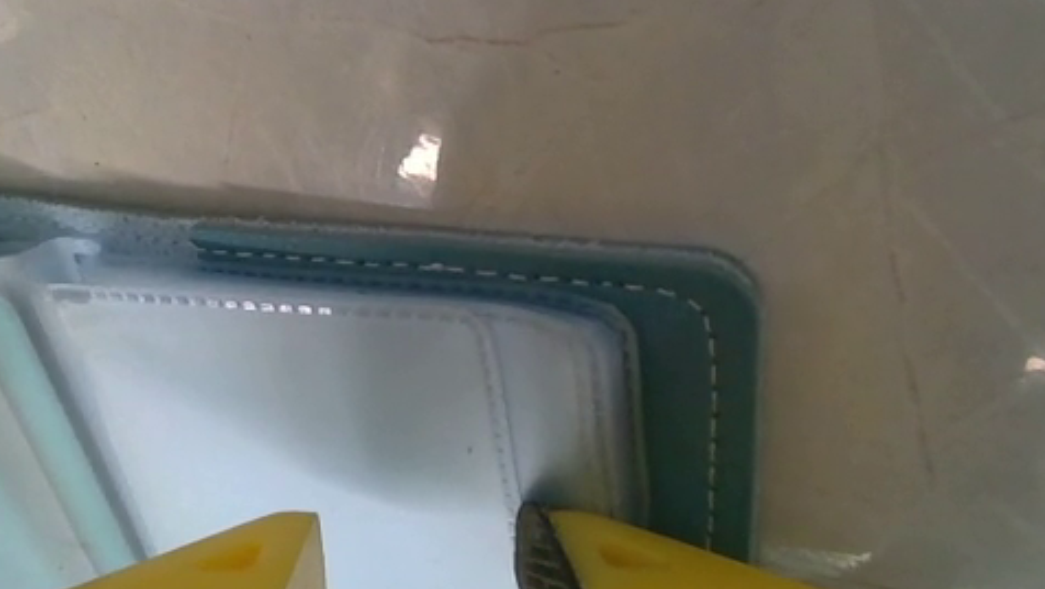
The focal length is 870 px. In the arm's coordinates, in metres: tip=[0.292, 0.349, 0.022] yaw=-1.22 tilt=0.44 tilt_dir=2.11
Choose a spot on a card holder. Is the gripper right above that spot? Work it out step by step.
Card holder: at (339, 381)
Where the gripper would land: (440, 534)
Error right in the picture: about -0.011 m
Error up in the picture: about 0.018 m
Picture right, in the arm's axes = (cos(yaw), sin(yaw)) = (cos(-1.22), sin(-1.22)) = (0.344, -0.939)
Picture up, in the arm's axes = (-sin(yaw), cos(yaw)) = (0.939, 0.344)
Move = error right * picture right + error up * picture up = -0.011 * (0.344, -0.939) + 0.018 * (0.939, 0.344) = (0.013, 0.017) m
New position = tip + move = (0.292, 0.349) + (0.013, 0.017) = (0.305, 0.366) m
Distance to move = sqrt(0.013^2 + 0.017^2) = 0.021 m
Lined up (within 0.02 m)? 0.021 >= 0.02, so no
